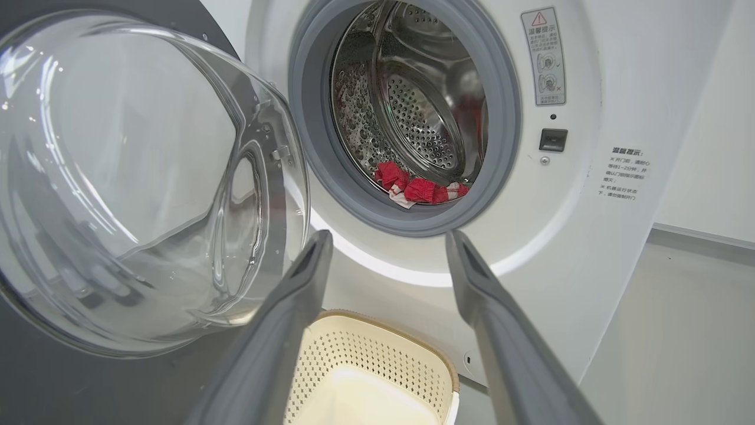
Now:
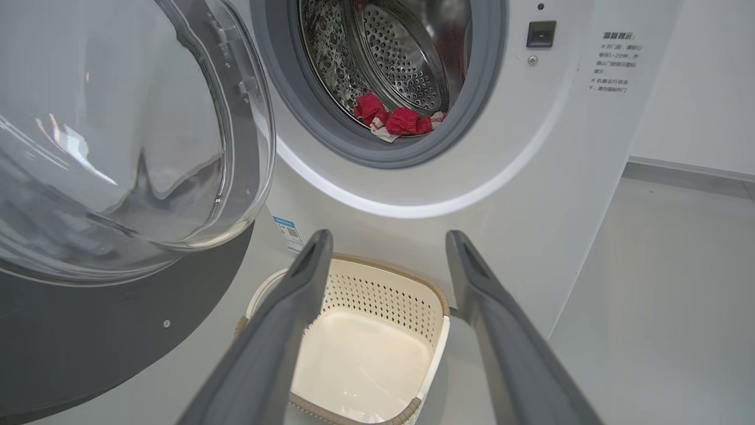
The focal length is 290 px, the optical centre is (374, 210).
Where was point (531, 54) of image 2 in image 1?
[543, 155]
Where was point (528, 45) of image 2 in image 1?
[541, 147]
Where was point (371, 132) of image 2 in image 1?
[390, 197]
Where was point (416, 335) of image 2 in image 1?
[424, 403]
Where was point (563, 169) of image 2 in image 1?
[574, 260]
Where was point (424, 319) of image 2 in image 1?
[433, 387]
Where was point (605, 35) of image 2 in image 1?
[614, 150]
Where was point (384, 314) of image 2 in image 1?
[392, 376]
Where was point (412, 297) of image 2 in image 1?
[421, 364]
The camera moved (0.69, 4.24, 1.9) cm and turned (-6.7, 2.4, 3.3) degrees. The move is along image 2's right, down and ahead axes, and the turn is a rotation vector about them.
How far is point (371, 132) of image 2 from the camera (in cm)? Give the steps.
Match in image 1: (390, 197)
Lens distortion: small
Without the rotation = (390, 197) rotated by (6.7, -2.4, -3.3) degrees = (376, 162)
Shift in y = 162 - 132 = 30 px
Pixels from centre = 162 - 210 = -48 px
Depth = (focal length * move down - pixels from centre * move ahead) / shift = (290 * 4.24 - (-48) * 1.9) / 30 = (1229.6 - (-91.2)) / 30 = 1320.8 / 30 = 44.0 cm
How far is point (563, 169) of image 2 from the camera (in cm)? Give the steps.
Match in image 1: (574, 260)
Lens distortion: small
Without the rotation = (574, 260) rotated by (6.7, -2.4, -3.3) degrees = (556, 214)
Shift in y = 214 - 169 = 45 px
Pixels from centre = 214 - 210 = 4 px
Depth = (focal length * move down - pixels from centre * move ahead) / shift = (290 * 4.24 - 4 * 1.9) / 45 = (1229.6 - 7.6) / 45 = 1222 / 45 = 27.2 cm
